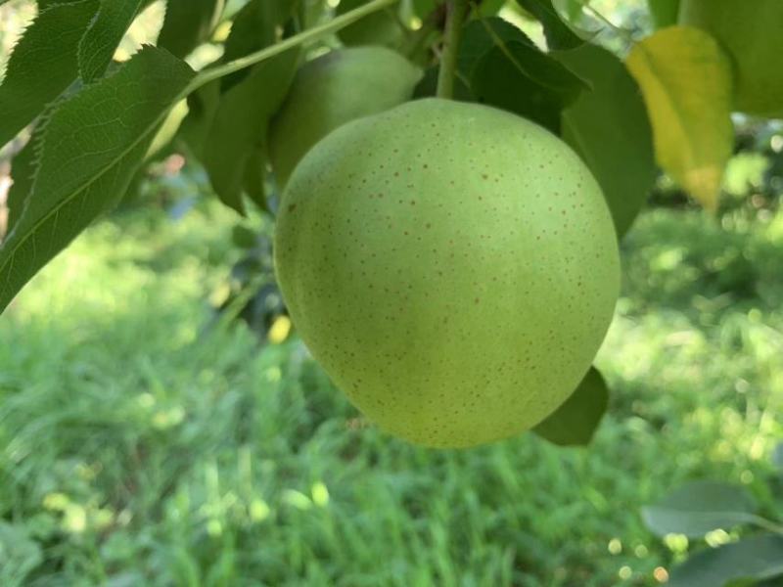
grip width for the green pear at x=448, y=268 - 8.2 centimeters
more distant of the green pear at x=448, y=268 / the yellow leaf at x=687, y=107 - The yellow leaf
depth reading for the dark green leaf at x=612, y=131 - 43.5 centimeters
